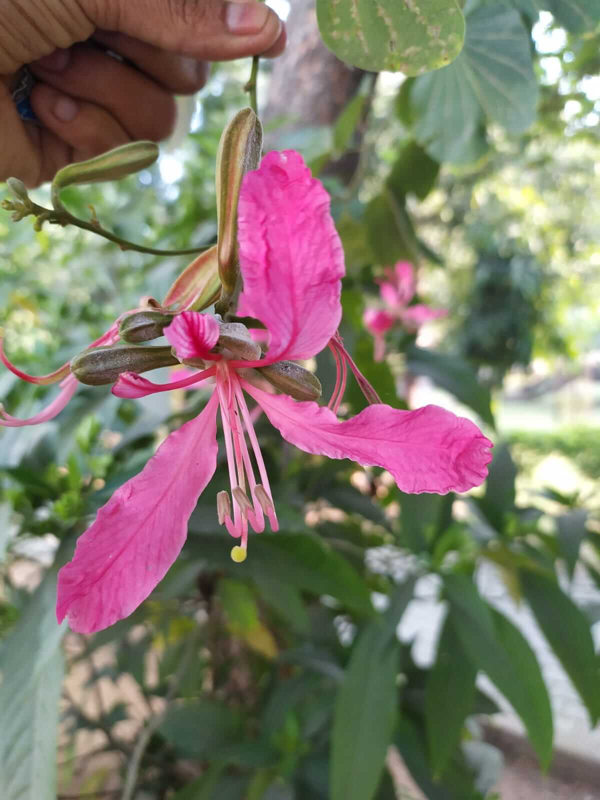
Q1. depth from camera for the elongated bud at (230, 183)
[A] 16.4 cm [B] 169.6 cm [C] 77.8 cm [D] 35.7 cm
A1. A

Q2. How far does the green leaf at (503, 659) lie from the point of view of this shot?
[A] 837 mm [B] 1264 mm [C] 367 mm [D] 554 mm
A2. C

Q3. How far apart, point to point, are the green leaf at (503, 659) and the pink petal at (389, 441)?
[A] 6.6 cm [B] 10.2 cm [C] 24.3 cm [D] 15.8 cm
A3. C

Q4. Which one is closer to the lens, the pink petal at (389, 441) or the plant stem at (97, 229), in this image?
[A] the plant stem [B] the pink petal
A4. B

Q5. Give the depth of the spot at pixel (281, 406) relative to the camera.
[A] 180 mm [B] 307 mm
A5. A

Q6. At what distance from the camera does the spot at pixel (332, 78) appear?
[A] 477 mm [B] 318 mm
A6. A

